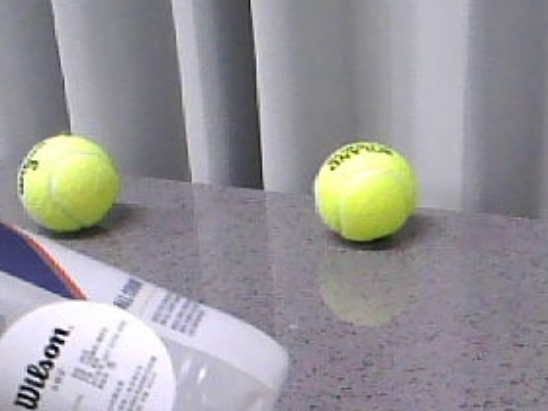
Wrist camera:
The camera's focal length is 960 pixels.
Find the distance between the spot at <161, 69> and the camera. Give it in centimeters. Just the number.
79.1

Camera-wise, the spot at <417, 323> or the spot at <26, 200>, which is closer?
spot at <417, 323>

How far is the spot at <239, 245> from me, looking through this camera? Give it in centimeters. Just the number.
65.5

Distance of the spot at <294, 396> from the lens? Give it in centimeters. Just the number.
47.9

